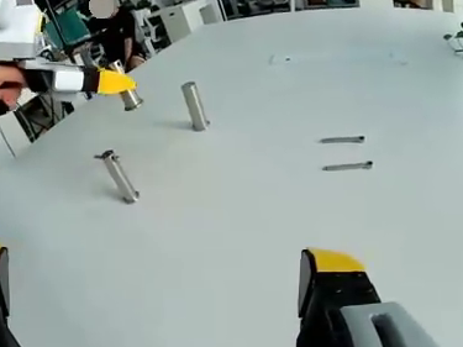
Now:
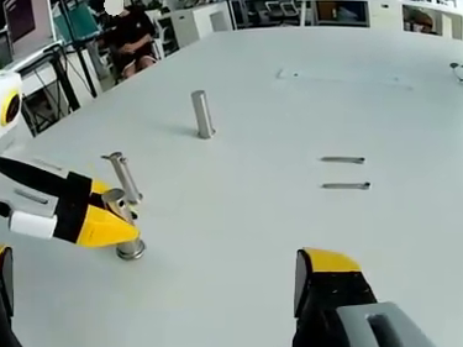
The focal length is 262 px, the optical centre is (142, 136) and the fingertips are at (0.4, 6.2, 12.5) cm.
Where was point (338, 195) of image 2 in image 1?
[339, 177]
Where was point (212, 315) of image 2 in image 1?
[217, 313]
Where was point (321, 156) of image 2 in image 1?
[319, 138]
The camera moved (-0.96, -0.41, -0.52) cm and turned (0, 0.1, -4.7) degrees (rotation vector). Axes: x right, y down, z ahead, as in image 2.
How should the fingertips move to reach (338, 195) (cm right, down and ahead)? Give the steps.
Same point in image 1: (339, 177)
Lens distortion: too large to triangulate
Depth: about 19.0 cm
Right of the camera: about 18.4 cm
Down from the camera: about 5.5 cm
From the fingertips = (right, down, depth) - fingertips = (18.4, 5.5, 19.0) - (0.4, 6.2, 12.5) = (18.0, -0.7, 6.5) cm
Is that point where the fingertips would close? no
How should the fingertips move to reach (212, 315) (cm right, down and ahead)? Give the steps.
Same point in image 1: (217, 313)
Lens distortion: too large to triangulate
Depth: about 14.7 cm
Right of the camera: about 4.9 cm
Down from the camera: about 12.5 cm
From the fingertips = (right, down, depth) - fingertips = (4.9, 12.5, 14.7) - (0.4, 6.2, 12.5) = (4.5, 6.3, 2.2) cm
Is that point where the fingertips would close? no
